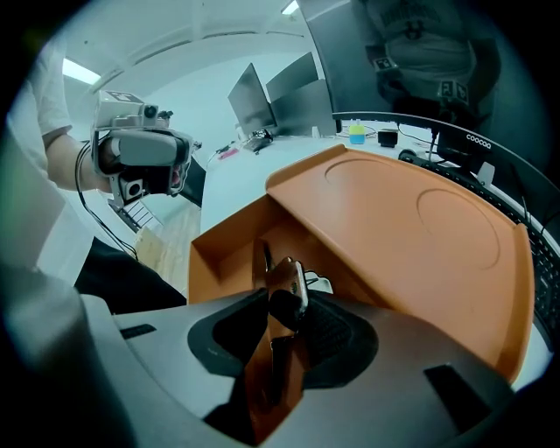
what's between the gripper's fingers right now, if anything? a small shiny, silvery object
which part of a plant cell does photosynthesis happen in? the chloroplasts
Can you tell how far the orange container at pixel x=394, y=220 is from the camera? 7.4 centimeters.
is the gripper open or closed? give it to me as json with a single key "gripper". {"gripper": "closed"}
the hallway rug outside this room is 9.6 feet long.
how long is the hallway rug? the hallway rug is 9.6 feet long.
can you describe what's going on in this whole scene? a gripper is reaching down over an orange box on a white desk, with a flat orange lid-like piece resting at an angle beside it. there are monitors, a black keyboard and some small items on the desk behind. on the left, someone in a white top has another device with cables at their hand.
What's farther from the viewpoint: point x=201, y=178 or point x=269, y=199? Point x=201, y=178.
